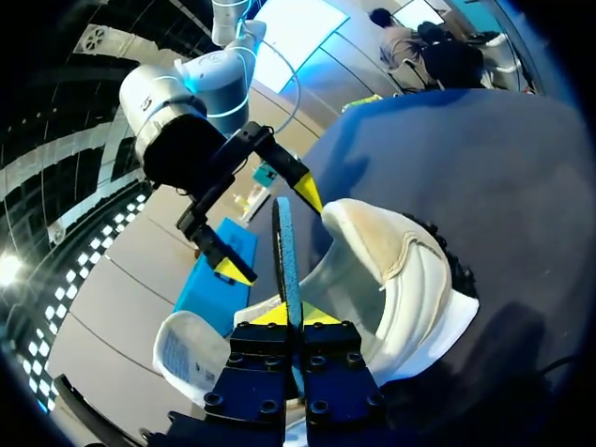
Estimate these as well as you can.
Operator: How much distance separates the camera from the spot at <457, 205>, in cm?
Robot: Around 15 cm.
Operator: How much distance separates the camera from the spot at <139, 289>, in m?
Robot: Close to 1.50 m.
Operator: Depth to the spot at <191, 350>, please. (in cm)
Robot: It's roughly 10 cm from the lens.
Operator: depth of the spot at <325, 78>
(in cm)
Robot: It's 157 cm away.
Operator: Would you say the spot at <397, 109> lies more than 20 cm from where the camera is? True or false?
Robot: True.
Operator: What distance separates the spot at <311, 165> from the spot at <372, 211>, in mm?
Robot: I get 639 mm.
